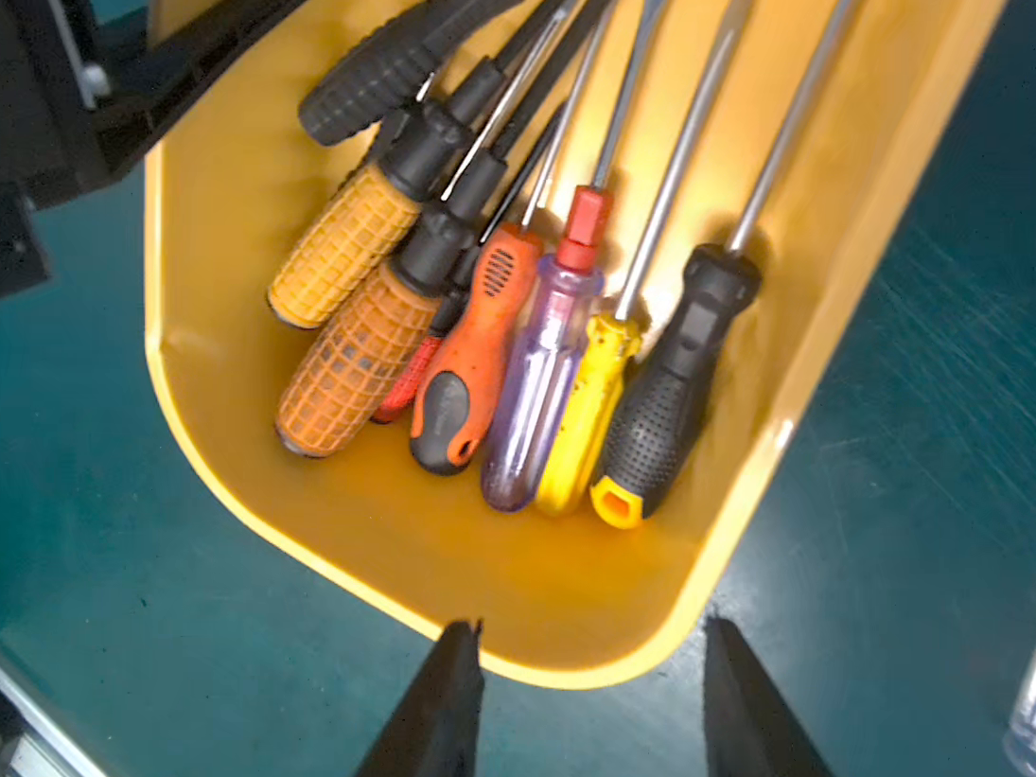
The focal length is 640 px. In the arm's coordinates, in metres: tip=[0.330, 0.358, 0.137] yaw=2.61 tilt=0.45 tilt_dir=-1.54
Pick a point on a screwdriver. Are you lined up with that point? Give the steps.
Screwdriver: pixel (655, 427)
Where the gripper would land: (654, 481)
Gap right in the picture ≈ 0.000 m
Gap up in the picture ≈ 0.015 m
Picture right, in the arm's axes = (cos(yaw), sin(yaw)) = (cos(2.61), sin(2.61)) = (-0.862, 0.507)
Picture up, in the arm's axes = (-sin(yaw), cos(yaw)) = (-0.507, -0.862)
Move = gap right · picture right + gap up · picture up = 0.000 · (-0.862, 0.507) + 0.015 · (-0.507, -0.862) = (-0.008, -0.013) m
New position = tip + move = (0.330, 0.358) + (-0.008, -0.013) = (0.322, 0.345) m
Distance to move = √((-0.008)² + (-0.013)²) = 0.015 m
Lined up (within 0.02 m)? 0.015 < 0.02, so yes
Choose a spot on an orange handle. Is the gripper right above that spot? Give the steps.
Orange handle: pixel (459, 396)
Where the gripper would land: (654, 481)
Gap right in the picture ≈ -0.061 m
Gap up in the picture ≈ 0.020 m
Picture right, in the arm's axes = (cos(yaw), sin(yaw)) = (cos(2.61), sin(2.61)) = (-0.862, 0.507)
Picture up, in the arm's axes = (-sin(yaw), cos(yaw)) = (-0.507, -0.862)
Move = gap right · picture right + gap up · picture up = -0.061 · (-0.862, 0.507) + 0.020 · (-0.507, -0.862) = (0.042, -0.048) m
New position = tip + move = (0.330, 0.358) + (0.042, -0.048) = (0.372, 0.310) m
Distance to move = √(0.042² + (-0.048)²) = 0.064 m
Lined up (within 0.02 m)? 0.064 ≥ 0.02, so no
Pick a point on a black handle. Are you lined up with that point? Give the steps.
Black handle: pixel (377, 76)
Where the gripper would land: (654, 481)
Gap right in the picture ≈ -0.078 m
Gap up in the picture ≈ 0.106 m
Picture right, in the arm's axes = (cos(yaw), sin(yaw)) = (cos(2.61), sin(2.61)) = (-0.862, 0.507)
Picture up, in the arm's axes = (-sin(yaw), cos(yaw)) = (-0.507, -0.862)
Move = gap right · picture right + gap up · picture up = -0.078 · (-0.862, 0.507) + 0.106 · (-0.507, -0.862) = (0.013, -0.131) m
New position = tip + move = (0.330, 0.358) + (0.013, -0.131) = (0.343, 0.227) m
Distance to move = √(0.013² + (-0.131)²) = 0.132 m
Lined up (within 0.02 m)? 0.132 ≥ 0.02, so no
